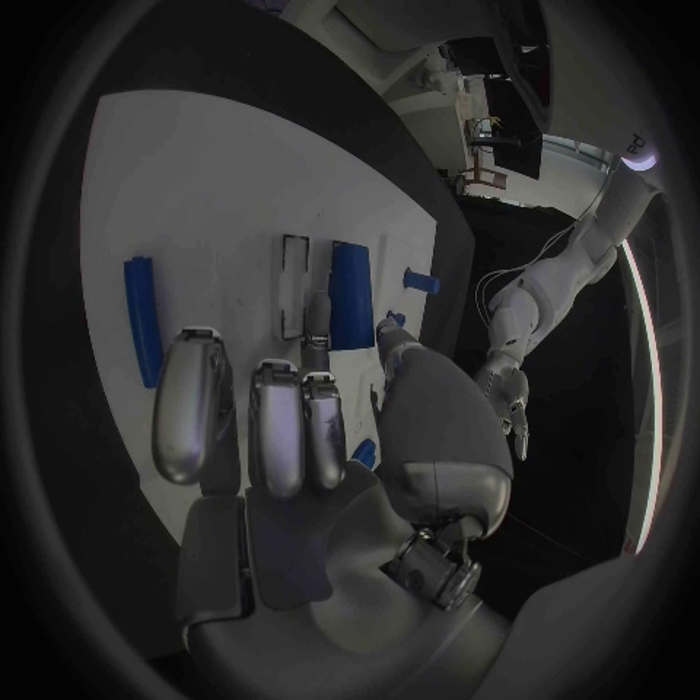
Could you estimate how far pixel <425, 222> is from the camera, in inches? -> Looks like 9.9 inches.
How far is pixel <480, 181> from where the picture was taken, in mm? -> Roughly 1738 millimetres from the viewpoint.
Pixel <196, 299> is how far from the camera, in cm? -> Pixel <196, 299> sits about 9.1 centimetres away.
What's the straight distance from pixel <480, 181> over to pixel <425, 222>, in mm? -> My estimate is 2625 millimetres.
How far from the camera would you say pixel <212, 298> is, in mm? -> The depth is 98 millimetres.
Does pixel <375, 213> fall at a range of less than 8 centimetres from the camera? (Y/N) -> N
